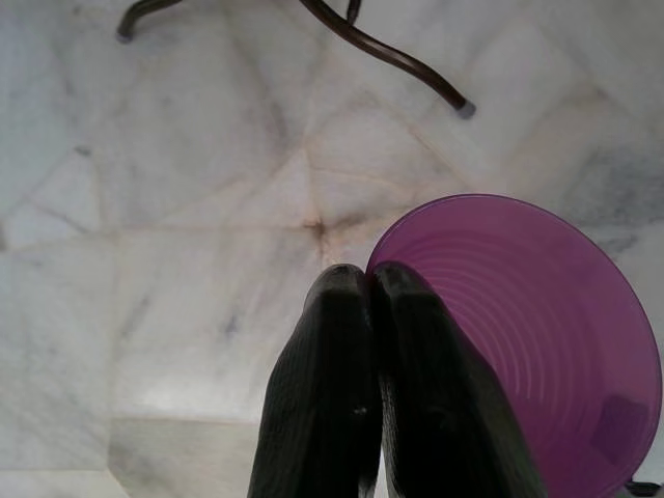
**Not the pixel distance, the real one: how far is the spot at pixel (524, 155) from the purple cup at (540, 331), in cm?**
Roughly 61.7 centimetres.

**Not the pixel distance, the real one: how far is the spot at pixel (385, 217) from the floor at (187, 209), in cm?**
Roughly 34.8 centimetres.

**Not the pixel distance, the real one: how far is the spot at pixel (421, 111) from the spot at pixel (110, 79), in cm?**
Roughly 59.7 centimetres.

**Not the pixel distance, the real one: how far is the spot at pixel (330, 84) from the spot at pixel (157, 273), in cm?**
Roughly 44.6 centimetres.

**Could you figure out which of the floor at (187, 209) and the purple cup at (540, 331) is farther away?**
The floor.

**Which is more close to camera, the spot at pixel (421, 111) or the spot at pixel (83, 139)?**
The spot at pixel (421, 111).

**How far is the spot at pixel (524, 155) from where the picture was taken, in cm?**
Roughly 67.2 centimetres.

